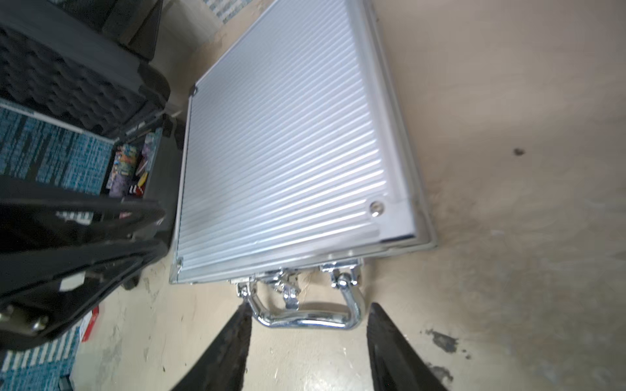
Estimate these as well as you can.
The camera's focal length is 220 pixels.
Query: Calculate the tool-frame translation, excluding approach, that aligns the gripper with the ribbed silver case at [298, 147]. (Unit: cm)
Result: 1 cm left, 5 cm up
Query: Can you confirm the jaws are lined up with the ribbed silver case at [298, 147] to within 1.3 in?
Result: No
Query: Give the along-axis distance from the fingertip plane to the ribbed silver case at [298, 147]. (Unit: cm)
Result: Approx. 7 cm
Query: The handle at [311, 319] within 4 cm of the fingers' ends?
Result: No
